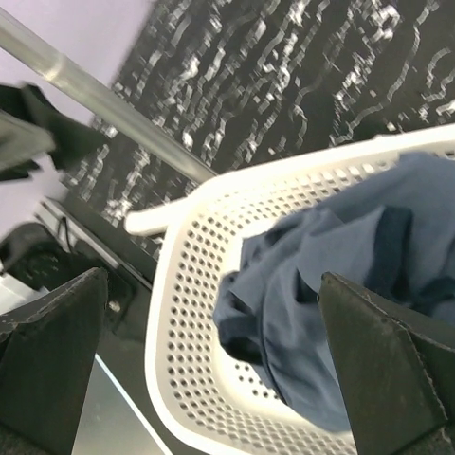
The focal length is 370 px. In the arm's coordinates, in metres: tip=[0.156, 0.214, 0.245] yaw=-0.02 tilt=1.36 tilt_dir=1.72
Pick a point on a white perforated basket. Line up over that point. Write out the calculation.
White perforated basket: pixel (209, 398)
Where the gripper would land: (380, 342)
Offset right in the picture ≈ -0.157 m
Offset up in the picture ≈ -0.043 m
Picture right, in the arm's axes = (cos(yaw), sin(yaw)) = (cos(-0.02), sin(-0.02)) = (1.000, -0.020)
Picture up, in the arm's axes = (-sin(yaw), cos(yaw)) = (0.020, 1.000)
Move = offset right × picture right + offset up × picture up = -0.157 × (1.000, -0.020) + (-0.043) × (0.020, 1.000) = (-0.158, -0.040) m
Goal = tip + move = (0.156, 0.214) + (-0.158, -0.040) = (-0.002, 0.174) m
Distance to move = √((-0.158)² + (-0.040)²) = 0.163 m
Lined up already (within 0.02 m)? 0.163 ≥ 0.02, so no
